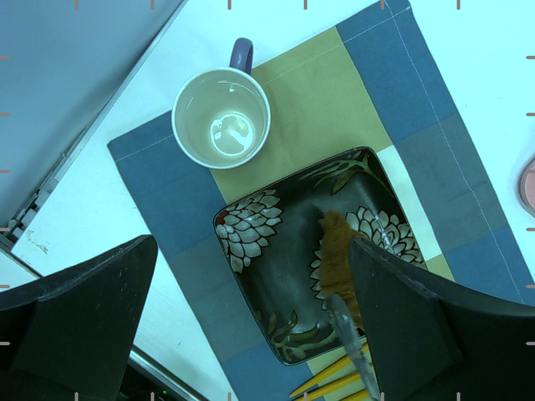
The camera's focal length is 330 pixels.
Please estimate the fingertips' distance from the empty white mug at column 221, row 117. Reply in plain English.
The empty white mug at column 221, row 117 is located 23.3cm from the end effector's fingertips.

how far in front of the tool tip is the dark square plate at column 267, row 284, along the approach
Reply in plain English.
Only counting the approach direction, the dark square plate at column 267, row 284 is forward of the fingertip plane by 8.2cm.

